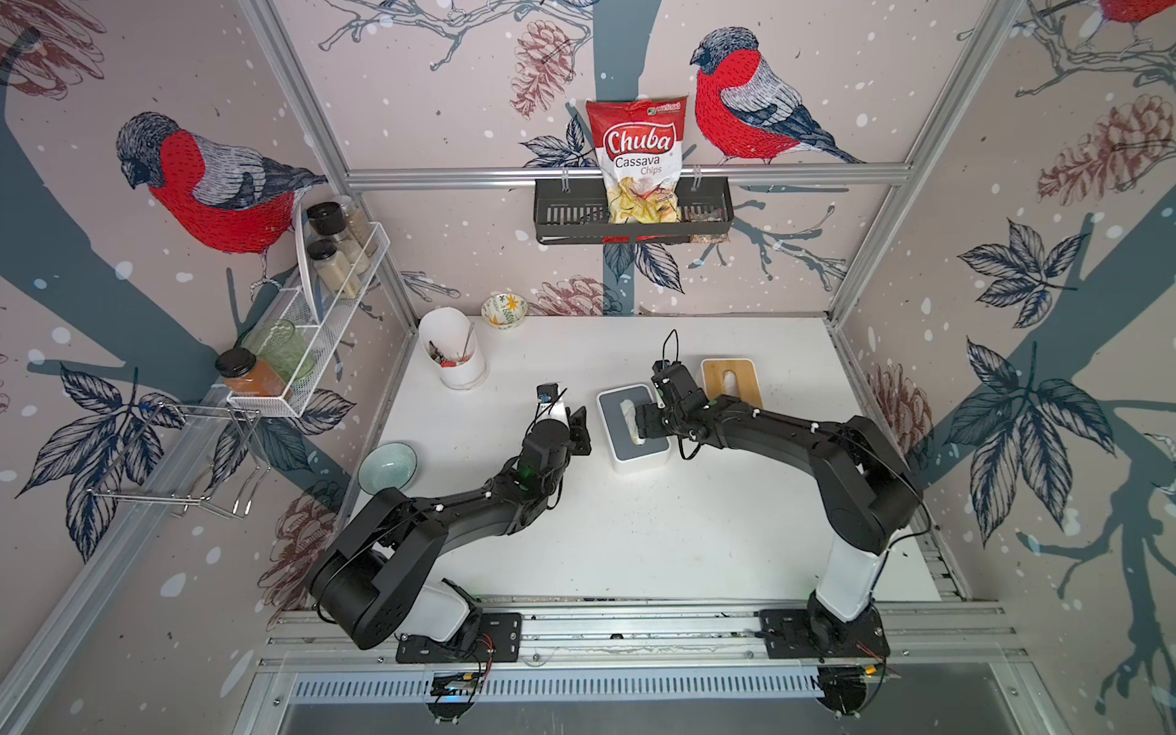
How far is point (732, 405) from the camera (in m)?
0.686
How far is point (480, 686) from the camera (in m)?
0.703
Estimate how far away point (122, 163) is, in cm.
54.3
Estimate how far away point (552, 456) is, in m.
0.675
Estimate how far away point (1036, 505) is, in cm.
70.1
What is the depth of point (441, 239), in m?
1.083
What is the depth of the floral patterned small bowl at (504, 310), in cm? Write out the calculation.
Real size ≈ 12.5 cm
Edge pixels: (480, 310), (527, 310)
Size in the image = 527 - 480 = 47 px
Focal length ≈ 450 px
Distance = focal length · real size / size in the image = 450 · 12.5 / 47 = 119.7 cm
